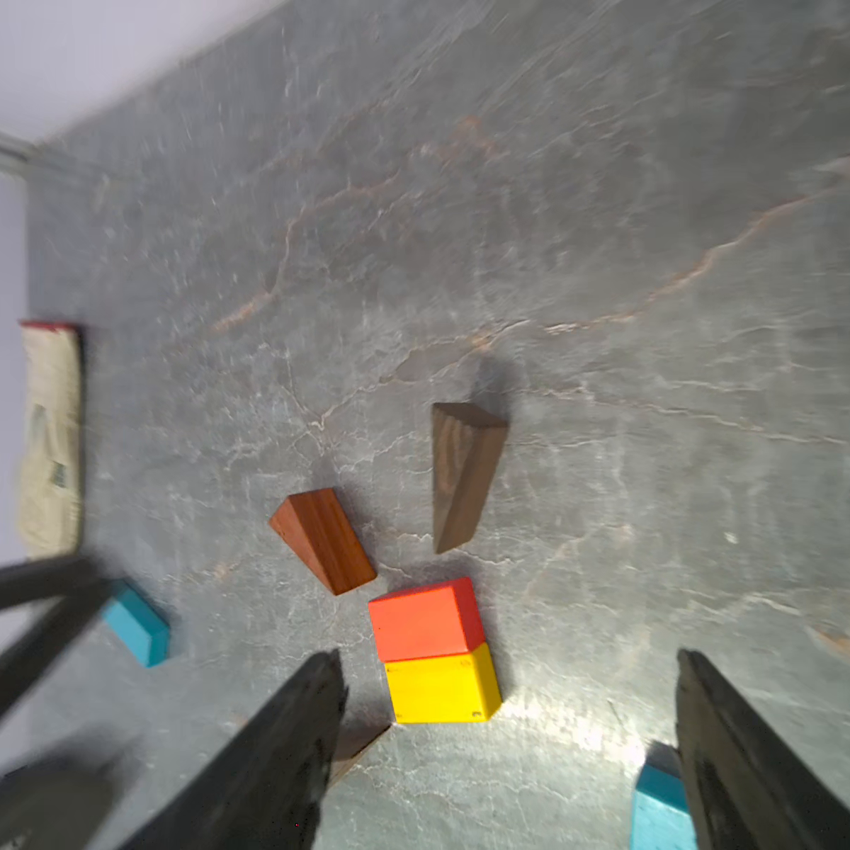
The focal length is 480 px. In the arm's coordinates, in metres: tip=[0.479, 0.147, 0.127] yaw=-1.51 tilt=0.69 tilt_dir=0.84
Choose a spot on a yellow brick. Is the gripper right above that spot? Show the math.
Yellow brick: pixel (443, 688)
Spot straight below the gripper: (639, 555)
Error right in the image ≈ -0.087 m
Error up in the image ≈ -0.068 m
Image right, in the arm's axes = (cos(yaw), sin(yaw)) = (cos(-1.51), sin(-1.51)) = (0.061, -0.998)
Image up, in the arm's axes = (-sin(yaw), cos(yaw)) = (0.998, 0.061)
Move = error right × image right + error up × image up = -0.087 × (0.061, -0.998) + (-0.068) × (0.998, 0.061) = (-0.073, 0.083) m
New position = tip + move = (0.479, 0.147) + (-0.073, 0.083) = (0.406, 0.230) m
Distance to move = √((-0.073)² + 0.083²) = 0.111 m
Lined up (within 0.02 m)? 0.111 ≥ 0.02, so no
